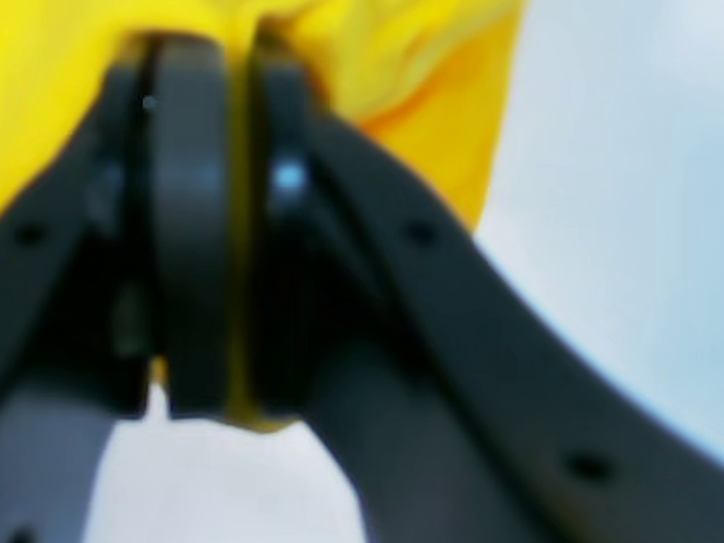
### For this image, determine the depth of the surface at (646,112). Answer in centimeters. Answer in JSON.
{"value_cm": 27.7}

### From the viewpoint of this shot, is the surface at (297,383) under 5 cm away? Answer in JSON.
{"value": false}

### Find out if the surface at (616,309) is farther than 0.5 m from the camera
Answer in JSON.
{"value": false}

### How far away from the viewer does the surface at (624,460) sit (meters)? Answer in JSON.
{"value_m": 0.064}

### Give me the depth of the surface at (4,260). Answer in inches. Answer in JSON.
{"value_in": 3.0}

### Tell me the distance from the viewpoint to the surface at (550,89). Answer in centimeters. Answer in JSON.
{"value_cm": 28.5}

